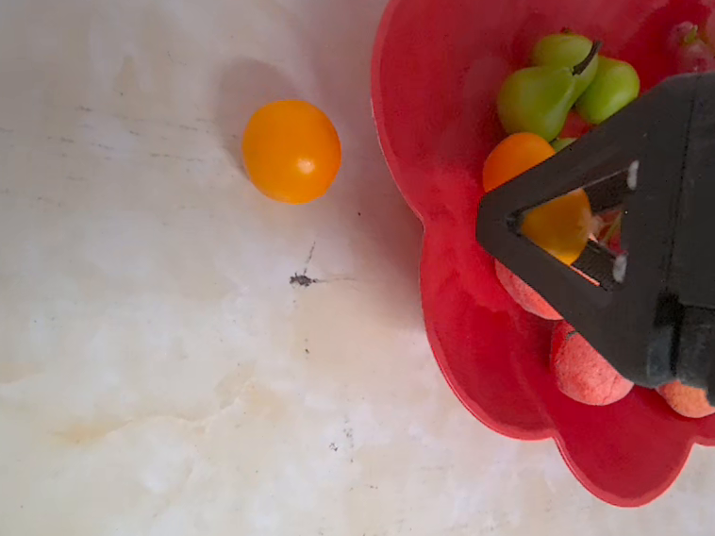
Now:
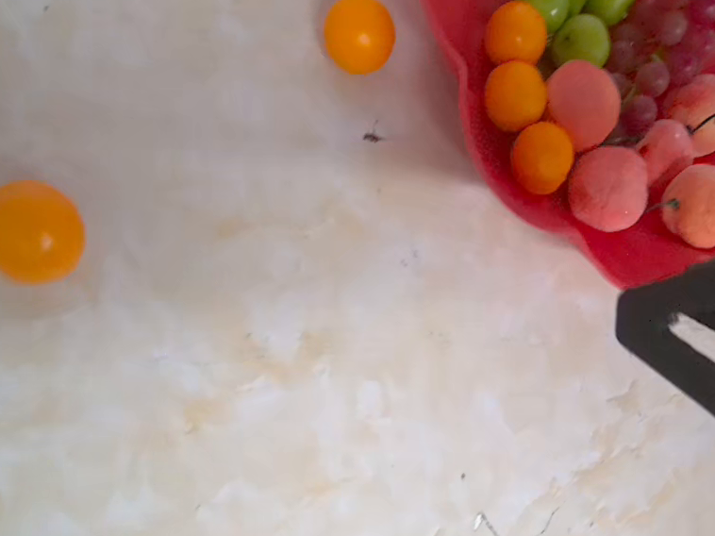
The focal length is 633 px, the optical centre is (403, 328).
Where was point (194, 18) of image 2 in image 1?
[51, 121]
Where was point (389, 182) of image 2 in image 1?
[320, 340]
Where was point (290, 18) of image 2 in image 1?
[198, 118]
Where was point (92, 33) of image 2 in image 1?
out of view
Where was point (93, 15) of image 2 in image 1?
out of view
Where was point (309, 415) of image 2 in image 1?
out of view
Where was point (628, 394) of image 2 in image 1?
out of view
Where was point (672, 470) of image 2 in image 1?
out of view
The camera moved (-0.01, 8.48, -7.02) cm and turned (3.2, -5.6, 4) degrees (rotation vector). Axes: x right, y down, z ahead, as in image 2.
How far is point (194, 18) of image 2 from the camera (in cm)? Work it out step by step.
Same point in image 1: (51, 121)
Lens distortion: small, but non-square pixels can throw off triangulation
Estimated depth ~ 27.3 cm
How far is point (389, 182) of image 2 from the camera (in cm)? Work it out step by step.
Same point in image 1: (320, 340)
Lens distortion: small, but non-square pixels can throw off triangulation
Estimated depth ~ 30.7 cm
